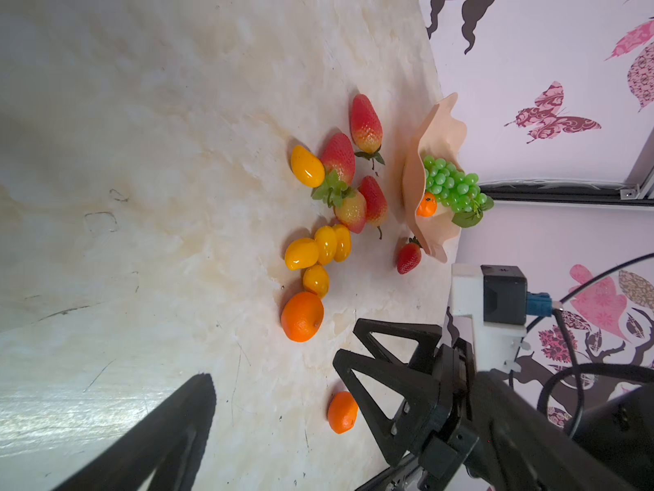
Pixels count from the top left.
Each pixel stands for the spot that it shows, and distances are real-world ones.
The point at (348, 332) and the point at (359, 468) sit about 233 millimetres from each other.
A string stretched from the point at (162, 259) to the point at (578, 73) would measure 760 millimetres.
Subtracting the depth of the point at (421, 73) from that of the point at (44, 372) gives -319 millimetres.
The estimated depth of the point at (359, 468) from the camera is 437 millimetres.
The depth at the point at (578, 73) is 508 millimetres.
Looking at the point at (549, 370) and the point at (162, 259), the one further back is the point at (549, 370).
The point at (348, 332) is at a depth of 363 millimetres.
